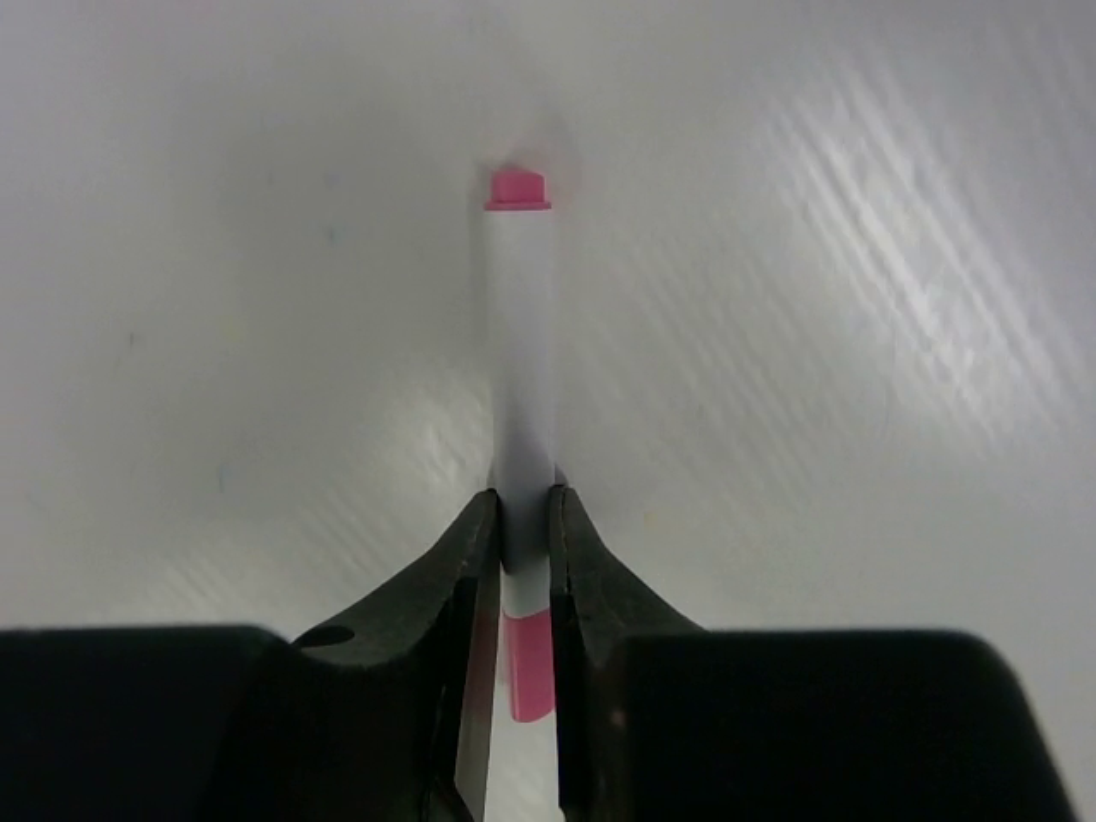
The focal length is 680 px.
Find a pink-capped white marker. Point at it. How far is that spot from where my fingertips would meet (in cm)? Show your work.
Where the fingertips would meet: at (527, 503), depth ≈ 14.9 cm
Pink-capped white marker: at (519, 223), depth ≈ 12.5 cm
Ahead = object depth - fingertip depth = 12.5 - 14.9 = -2.4 cm
Right of the fingertips ≈ -0.1 cm
Down from the fingertips ≈ -5.5 cm
Distance = √(ahead² + right² + down²) = √((-2.4)² + (-0.1)² + (-5.5)²) = 6.0 cm
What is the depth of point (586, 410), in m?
0.141
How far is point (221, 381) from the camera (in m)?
0.149
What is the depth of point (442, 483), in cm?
15.1
